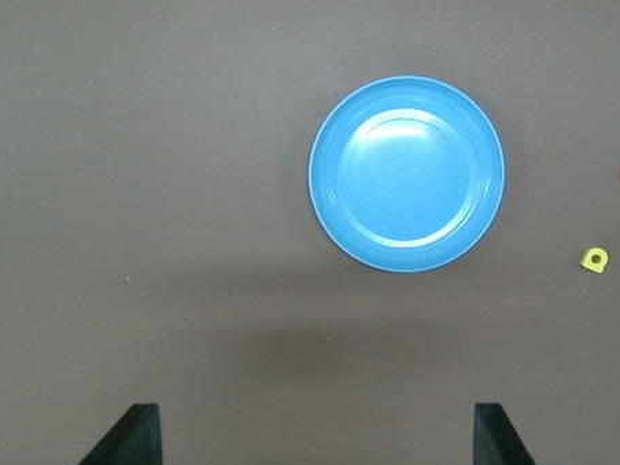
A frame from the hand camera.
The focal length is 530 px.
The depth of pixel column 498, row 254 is 0.56 meters.
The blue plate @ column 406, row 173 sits 0.54 meters from the camera.
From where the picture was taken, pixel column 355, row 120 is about 0.53 meters away.
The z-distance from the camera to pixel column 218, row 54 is 0.54 meters.
